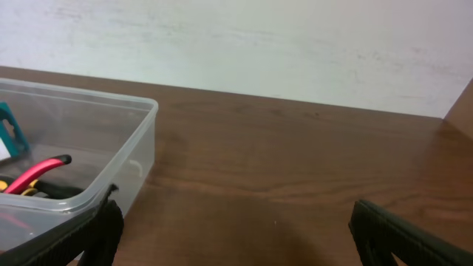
(1) how far ahead along the gripper direction is the container at (91, 125)
(in cm)
Solution: about 23.8 cm
(2) From the jaws, how far left or right is the container at (91, 125)? (in cm)
Solution: 20.5 cm to the left
